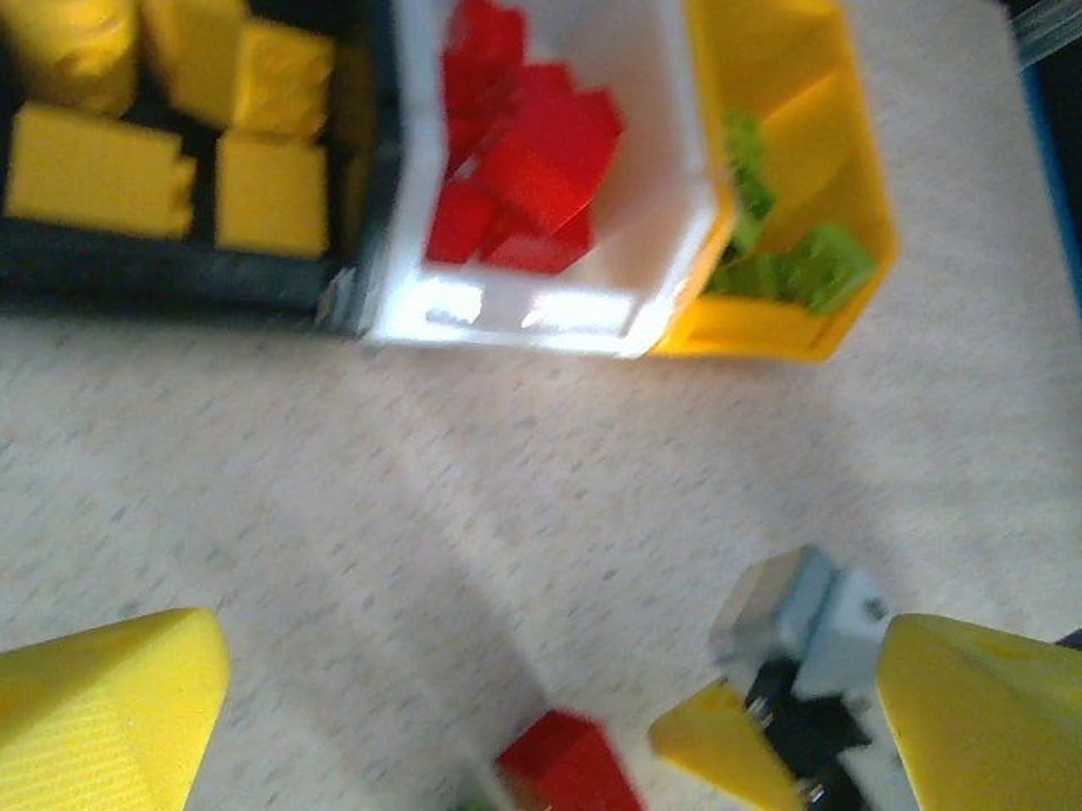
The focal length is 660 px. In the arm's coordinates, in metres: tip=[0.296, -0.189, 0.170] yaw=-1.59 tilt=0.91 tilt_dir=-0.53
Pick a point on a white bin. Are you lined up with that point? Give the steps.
White bin: pixel (611, 304)
Going straight down, the gripper lands at: (308, 615)
Gap right in the picture: about 0.095 m
Gap up in the picture: about 0.119 m
Picture right, in the arm's axes = (cos(yaw), sin(yaw)) = (cos(-1.59), sin(-1.59)) = (-0.019, -1.000)
Picture up, in the arm's axes = (-sin(yaw), cos(yaw)) = (1.000, -0.019)
Move = gap right * picture right + gap up * picture up = 0.095 * (-0.019, -1.000) + 0.119 * (1.000, -0.019) = (0.117, -0.097) m
New position = tip + move = (0.296, -0.189) + (0.117, -0.097) = (0.413, -0.286) m
Length of the move = sqrt(0.117^2 + (-0.097)^2) = 0.152 m
Lined up (within 0.02 m)? 0.152 >= 0.02, so no
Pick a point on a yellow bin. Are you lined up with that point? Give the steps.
Yellow bin: pixel (775, 59)
Going straight down, the gripper lands at: (308, 615)
Gap right in the picture: about 0.202 m
Gap up in the picture: about 0.286 m
Picture right, in the arm's axes = (cos(yaw), sin(yaw)) = (cos(-1.59), sin(-1.59)) = (-0.019, -1.000)
Picture up, in the arm's axes = (-sin(yaw), cos(yaw)) = (1.000, -0.019)
Move = gap right * picture right + gap up * picture up = 0.202 * (-0.019, -1.000) + 0.286 * (1.000, -0.019) = (0.282, -0.207) m
New position = tip + move = (0.296, -0.189) + (0.282, -0.207) = (0.578, -0.396) m
Length of the move = sqrt(0.282^2 + (-0.207)^2) = 0.350 m
Lined up (within 0.02 m)? 0.350 >= 0.02, so no
